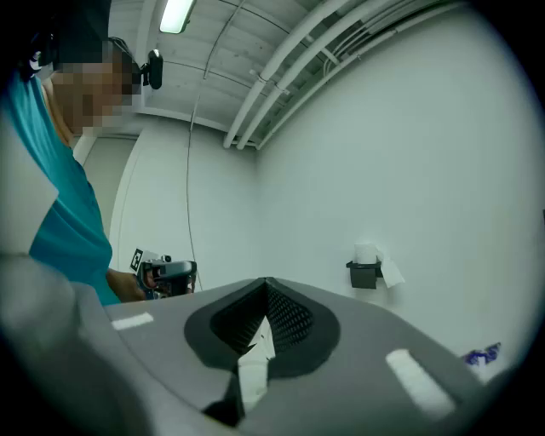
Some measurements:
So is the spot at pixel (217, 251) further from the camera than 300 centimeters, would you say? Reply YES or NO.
NO
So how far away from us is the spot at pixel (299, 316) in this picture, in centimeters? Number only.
6.3
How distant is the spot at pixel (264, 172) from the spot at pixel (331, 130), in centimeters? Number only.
90.8
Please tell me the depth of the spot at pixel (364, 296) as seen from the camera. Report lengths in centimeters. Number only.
56.4
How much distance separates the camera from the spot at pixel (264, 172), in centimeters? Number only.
153.4
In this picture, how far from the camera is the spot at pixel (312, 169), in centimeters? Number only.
95.0
